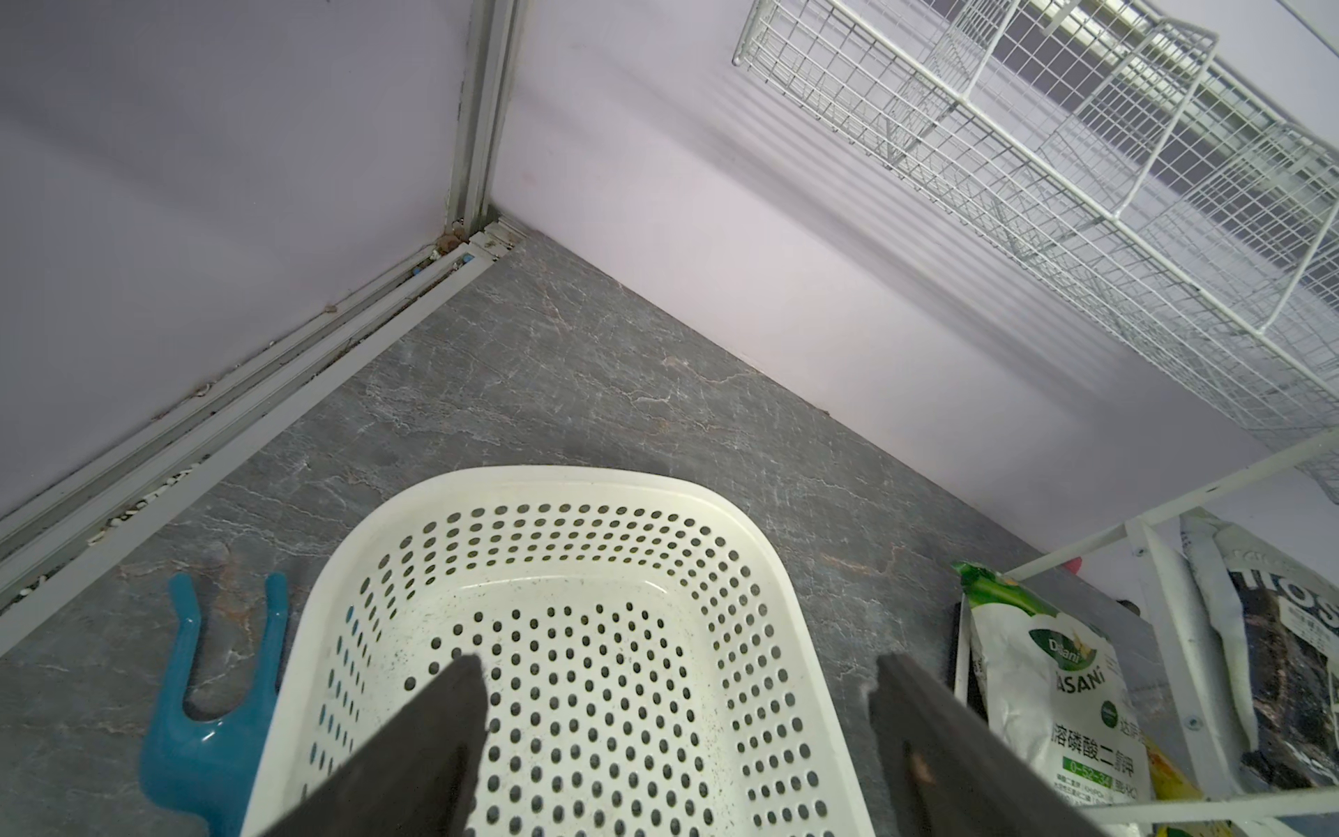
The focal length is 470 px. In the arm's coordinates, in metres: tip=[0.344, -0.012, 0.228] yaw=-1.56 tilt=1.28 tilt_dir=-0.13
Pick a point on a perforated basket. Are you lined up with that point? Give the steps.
Perforated basket: pixel (616, 594)
Going straight down, the gripper lands at: (484, 812)
Gap right in the picture ≈ 0.055 m
Gap up in the picture ≈ 0.111 m
Picture right, in the arm's axes = (cos(yaw), sin(yaw)) = (cos(-1.56), sin(-1.56)) = (0.011, -1.000)
Picture up, in the arm's axes = (-sin(yaw), cos(yaw)) = (1.000, 0.011)
Move = gap right * picture right + gap up * picture up = 0.055 * (0.011, -1.000) + 0.111 * (1.000, 0.011) = (0.112, -0.054) m
New position = tip + move = (0.344, -0.012) + (0.112, -0.054) = (0.456, -0.066) m
Length of the move = sqrt(0.112^2 + (-0.054)^2) = 0.124 m
Lined up (within 0.02 m)? 0.124 >= 0.02, so no
